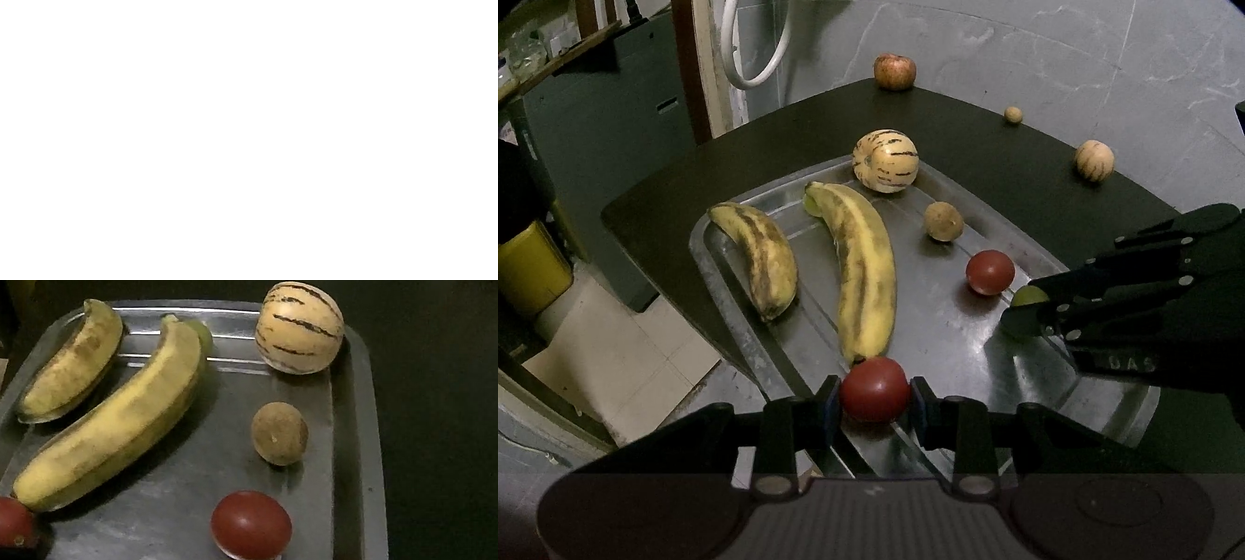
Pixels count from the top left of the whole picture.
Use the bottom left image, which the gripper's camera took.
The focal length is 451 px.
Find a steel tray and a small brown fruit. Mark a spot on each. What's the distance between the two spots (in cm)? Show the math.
Steel tray: pixel (132, 547), depth ≈ 19.7 cm
Small brown fruit: pixel (279, 434), depth ≈ 20.3 cm
Gap in the image plane ≈ 8.4 cm
Depth gap = 20.3 - 19.7 = 0.6 cm
Straight-line distance = sqrt(gap in the image plane^2 + depth gap^2) = sqrt(8.4^2 + 0.6^2) = 8.4 cm
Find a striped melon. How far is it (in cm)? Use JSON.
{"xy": [298, 328], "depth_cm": 22.2}
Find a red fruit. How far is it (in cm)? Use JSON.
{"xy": [251, 526], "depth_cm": 17.4}
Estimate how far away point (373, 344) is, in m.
0.286
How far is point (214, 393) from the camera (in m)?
0.254
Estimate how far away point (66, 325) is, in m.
0.279
